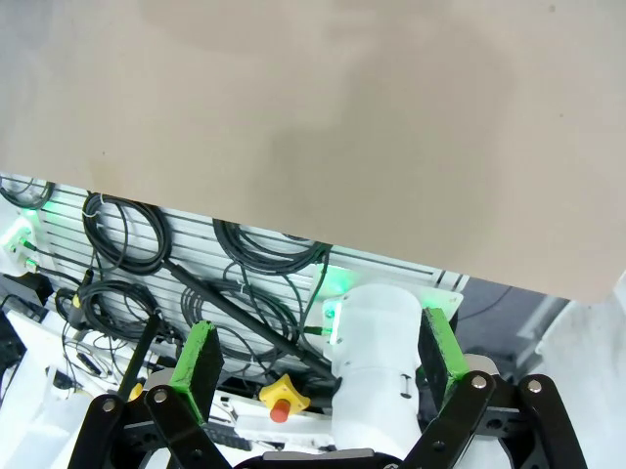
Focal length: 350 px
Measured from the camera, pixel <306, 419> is 721 mm away.
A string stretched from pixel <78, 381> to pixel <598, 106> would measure 1271 mm.
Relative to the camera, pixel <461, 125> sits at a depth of 252 mm.
